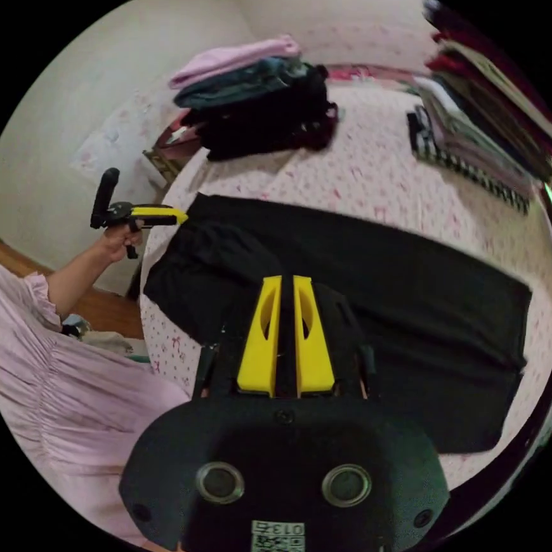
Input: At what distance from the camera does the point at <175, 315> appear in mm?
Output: 348 mm
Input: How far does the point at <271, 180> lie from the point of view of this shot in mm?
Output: 406 mm
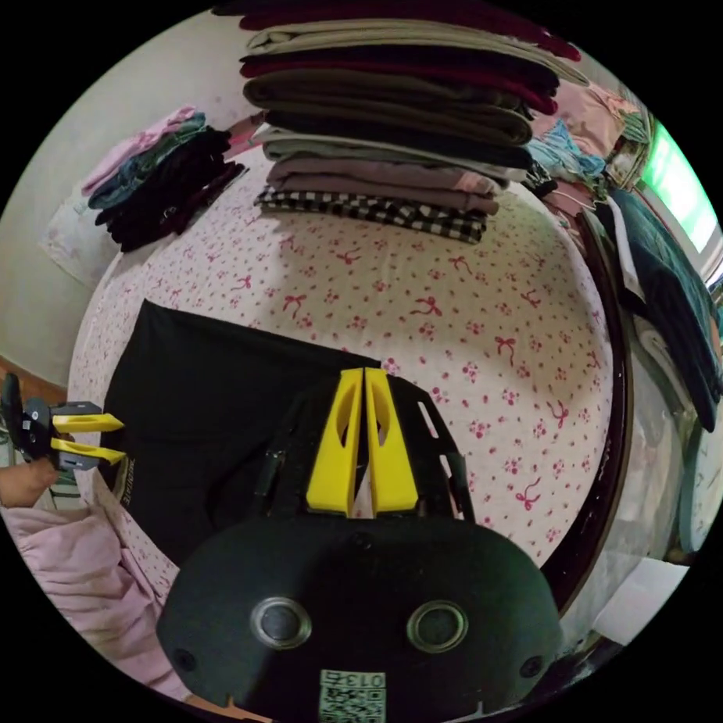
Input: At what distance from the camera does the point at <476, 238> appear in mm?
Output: 270 mm
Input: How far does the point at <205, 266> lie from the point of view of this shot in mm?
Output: 318 mm
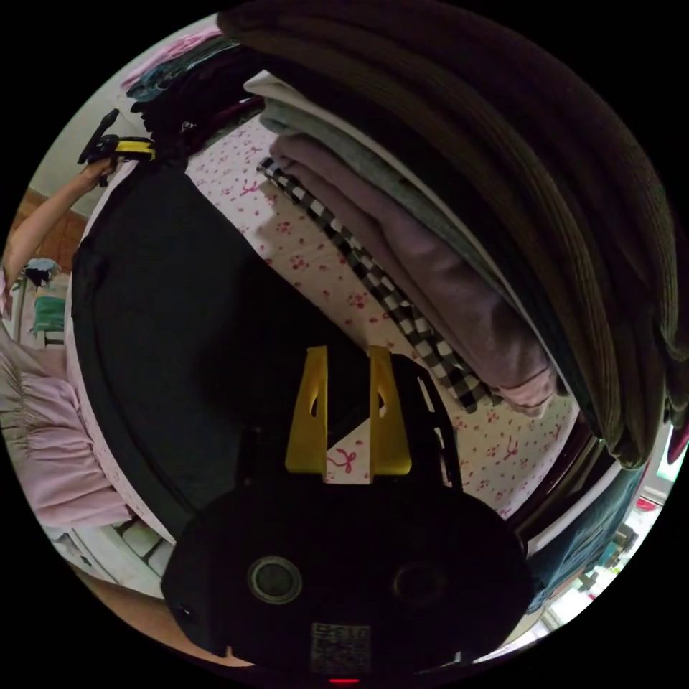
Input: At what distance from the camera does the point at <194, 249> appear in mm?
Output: 181 mm
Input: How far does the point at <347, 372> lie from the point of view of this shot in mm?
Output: 175 mm
